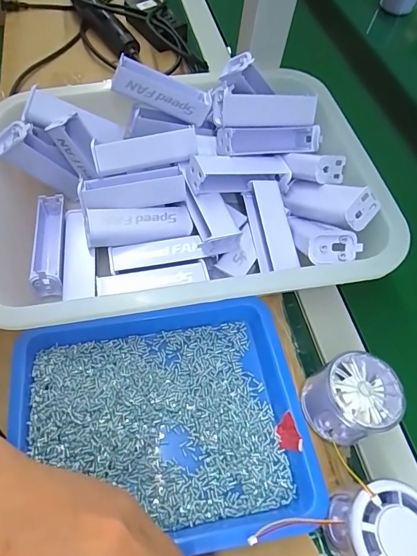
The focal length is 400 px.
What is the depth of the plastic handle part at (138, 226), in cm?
39.3
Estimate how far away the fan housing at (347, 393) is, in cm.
31.0
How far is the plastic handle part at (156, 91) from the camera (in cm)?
42.5
